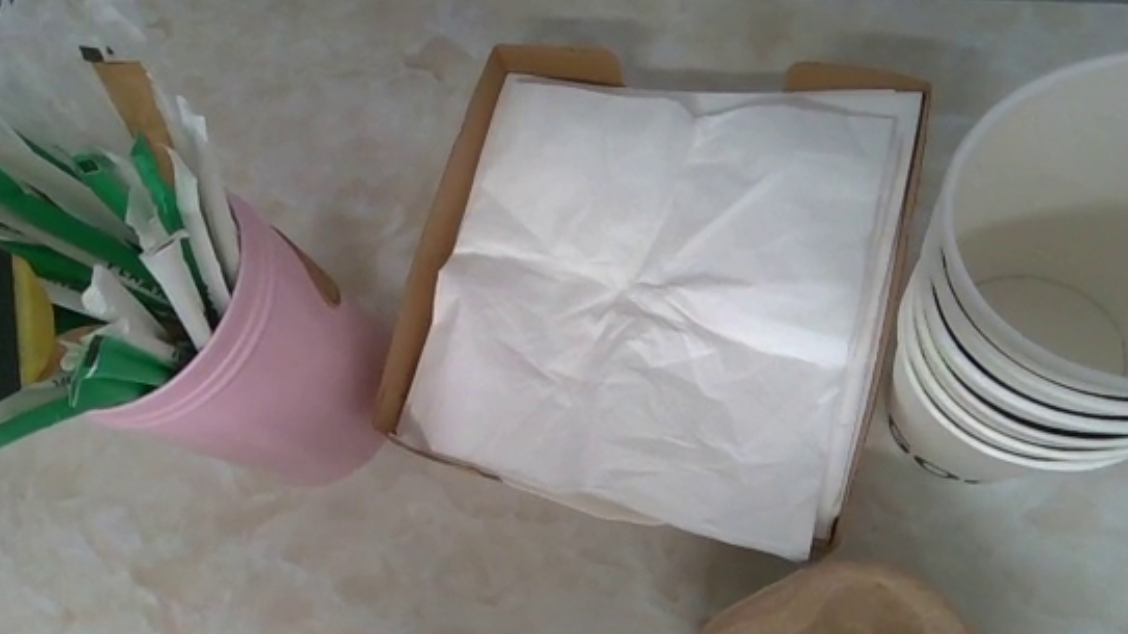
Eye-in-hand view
The white paper at x=653, y=279 measures 18.9 centimetres across.
The 3D distance between the pink cup at x=275, y=395 and the napkin box at x=595, y=67 comes to 22.8 centimetres.
